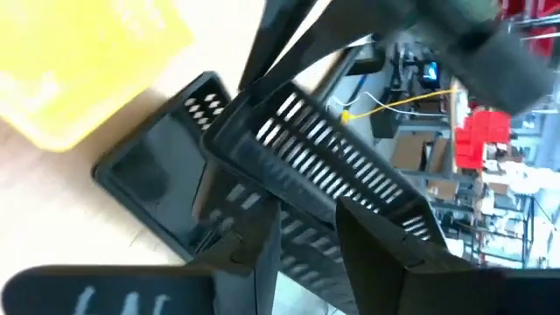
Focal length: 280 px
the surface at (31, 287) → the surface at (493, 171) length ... 135.8 inches
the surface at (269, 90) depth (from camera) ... 6.0 inches
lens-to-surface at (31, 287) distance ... 1.4 inches
